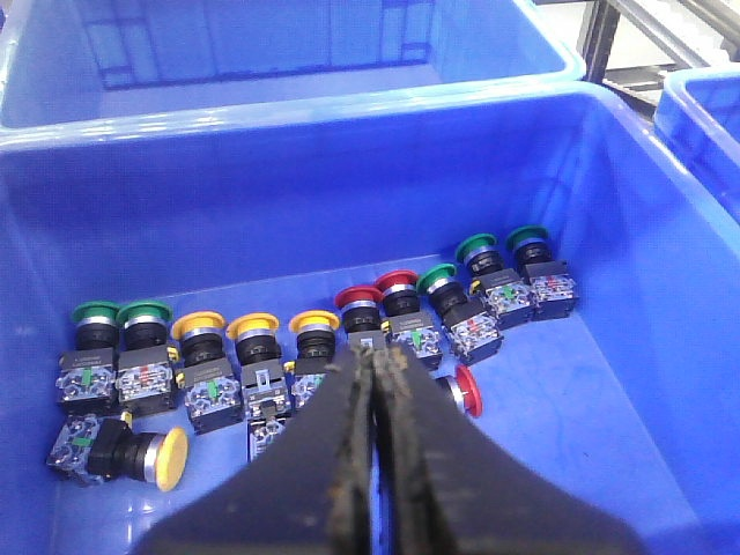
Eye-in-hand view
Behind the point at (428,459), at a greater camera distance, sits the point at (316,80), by 607 mm.
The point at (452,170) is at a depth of 433 mm.
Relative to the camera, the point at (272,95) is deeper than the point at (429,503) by 590 mm.
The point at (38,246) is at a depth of 376 mm.
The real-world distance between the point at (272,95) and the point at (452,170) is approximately 303 mm.
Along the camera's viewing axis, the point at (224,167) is 378 mm out.
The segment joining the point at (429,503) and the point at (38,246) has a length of 386 mm.
